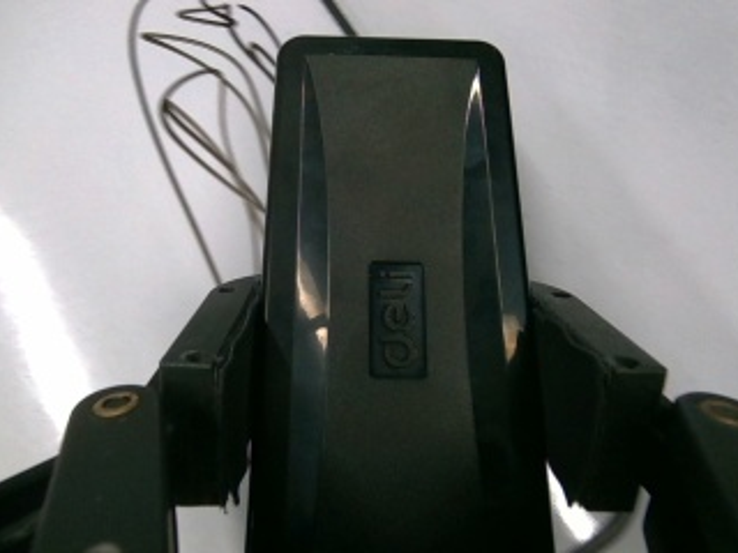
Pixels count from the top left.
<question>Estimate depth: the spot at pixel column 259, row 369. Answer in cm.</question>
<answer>about 7.9 cm</answer>
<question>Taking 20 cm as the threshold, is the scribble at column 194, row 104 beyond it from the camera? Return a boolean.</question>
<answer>false</answer>
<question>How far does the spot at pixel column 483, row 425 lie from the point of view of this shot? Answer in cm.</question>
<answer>about 7.7 cm</answer>
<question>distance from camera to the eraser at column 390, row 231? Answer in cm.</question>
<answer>about 8.3 cm</answer>
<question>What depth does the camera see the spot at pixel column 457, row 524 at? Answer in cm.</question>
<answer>about 7.3 cm</answer>
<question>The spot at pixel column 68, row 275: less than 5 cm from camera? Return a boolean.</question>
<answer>false</answer>
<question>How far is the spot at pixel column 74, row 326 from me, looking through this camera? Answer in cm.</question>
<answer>about 11.4 cm</answer>
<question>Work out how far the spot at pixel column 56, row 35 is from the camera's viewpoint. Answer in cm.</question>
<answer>about 13.8 cm</answer>
